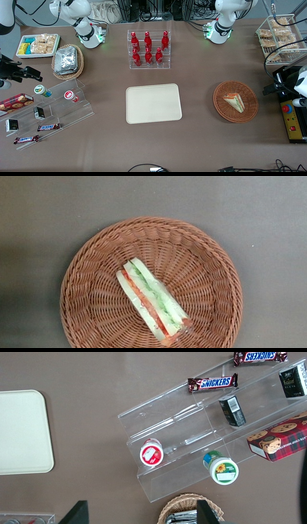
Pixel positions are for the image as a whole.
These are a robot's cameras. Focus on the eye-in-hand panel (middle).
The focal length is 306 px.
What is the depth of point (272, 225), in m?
0.517
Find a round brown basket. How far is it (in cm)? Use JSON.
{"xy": [94, 344], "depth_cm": 52.6}
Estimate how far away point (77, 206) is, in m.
0.502
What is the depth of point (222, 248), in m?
0.522
